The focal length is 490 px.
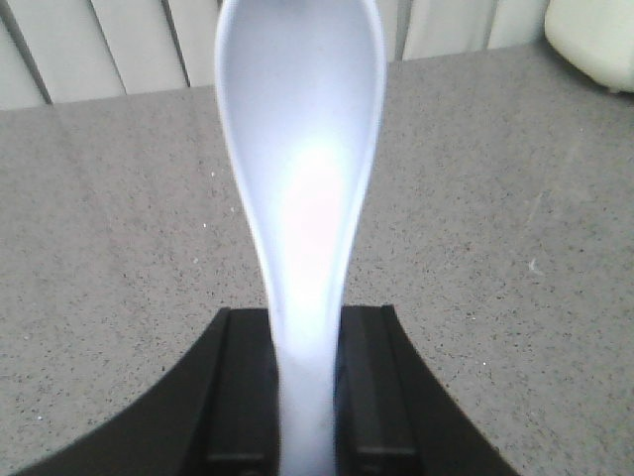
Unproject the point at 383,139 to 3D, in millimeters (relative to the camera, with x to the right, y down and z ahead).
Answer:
(91, -92, 575)

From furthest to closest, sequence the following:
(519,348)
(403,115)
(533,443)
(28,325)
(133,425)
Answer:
1. (403,115)
2. (28,325)
3. (519,348)
4. (533,443)
5. (133,425)

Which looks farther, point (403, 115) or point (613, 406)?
point (403, 115)

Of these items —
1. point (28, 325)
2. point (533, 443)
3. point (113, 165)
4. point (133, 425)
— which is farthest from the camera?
point (113, 165)

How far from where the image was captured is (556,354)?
1.220 feet

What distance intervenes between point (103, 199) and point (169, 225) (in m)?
0.089

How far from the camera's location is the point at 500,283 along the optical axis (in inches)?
16.53

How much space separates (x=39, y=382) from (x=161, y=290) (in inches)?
4.43

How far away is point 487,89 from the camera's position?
63.2 centimetres

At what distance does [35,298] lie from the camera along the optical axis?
430mm

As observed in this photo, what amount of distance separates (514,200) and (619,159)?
13.9 centimetres

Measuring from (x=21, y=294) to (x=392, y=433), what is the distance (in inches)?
17.58

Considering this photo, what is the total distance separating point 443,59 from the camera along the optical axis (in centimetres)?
68.9

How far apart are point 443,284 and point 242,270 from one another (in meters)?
0.177

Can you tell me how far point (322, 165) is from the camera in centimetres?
11.3

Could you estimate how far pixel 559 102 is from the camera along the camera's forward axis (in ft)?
1.981

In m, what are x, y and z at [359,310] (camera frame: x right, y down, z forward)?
(0.012, 0.020, 0.107)

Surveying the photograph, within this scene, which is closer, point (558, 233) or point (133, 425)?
point (133, 425)

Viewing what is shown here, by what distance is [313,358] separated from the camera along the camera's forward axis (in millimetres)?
102

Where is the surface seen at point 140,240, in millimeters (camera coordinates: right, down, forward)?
(-160, 22, 474)

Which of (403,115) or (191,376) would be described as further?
(403,115)

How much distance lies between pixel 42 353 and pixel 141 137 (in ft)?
0.938

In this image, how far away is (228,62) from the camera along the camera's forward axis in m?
0.098
